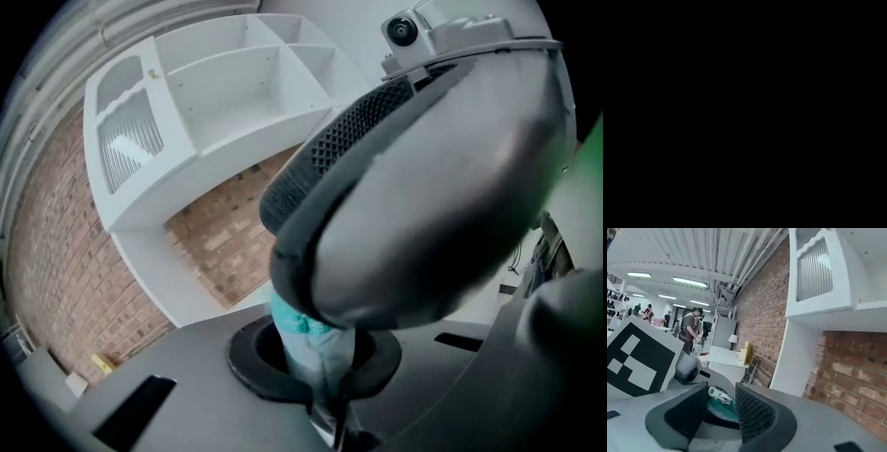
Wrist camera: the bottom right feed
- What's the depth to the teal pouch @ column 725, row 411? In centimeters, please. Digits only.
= 10.3
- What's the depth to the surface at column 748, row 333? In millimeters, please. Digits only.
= 1833
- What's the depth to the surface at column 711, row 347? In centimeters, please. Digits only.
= 196.0
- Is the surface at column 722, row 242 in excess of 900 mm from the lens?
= Yes
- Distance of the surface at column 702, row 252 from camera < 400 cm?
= Yes
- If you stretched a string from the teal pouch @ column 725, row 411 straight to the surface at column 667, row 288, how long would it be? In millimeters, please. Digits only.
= 4320
